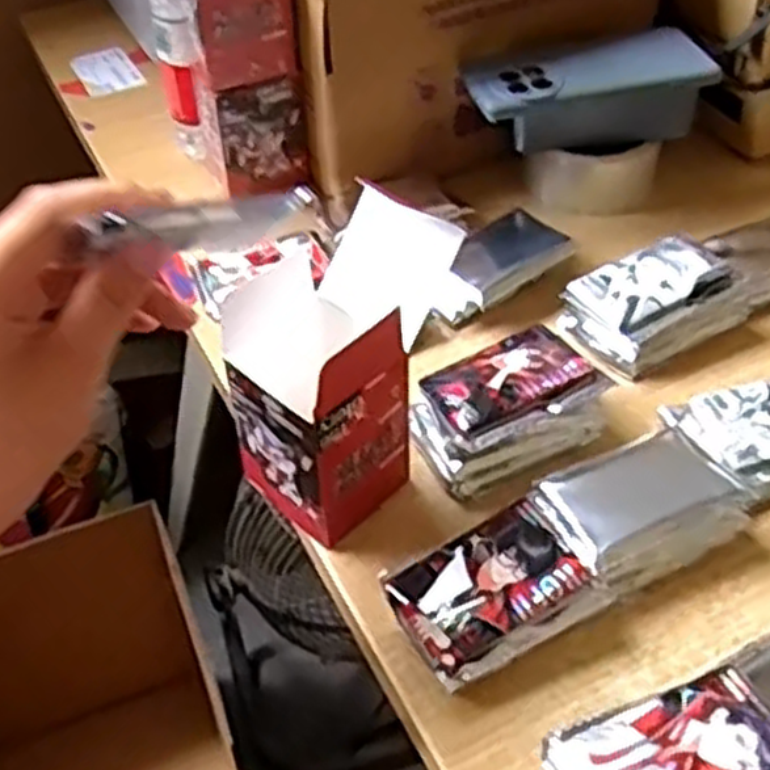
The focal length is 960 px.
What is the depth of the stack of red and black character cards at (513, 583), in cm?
45.4
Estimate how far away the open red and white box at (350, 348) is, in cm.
49.4
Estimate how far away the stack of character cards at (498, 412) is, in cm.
53.2
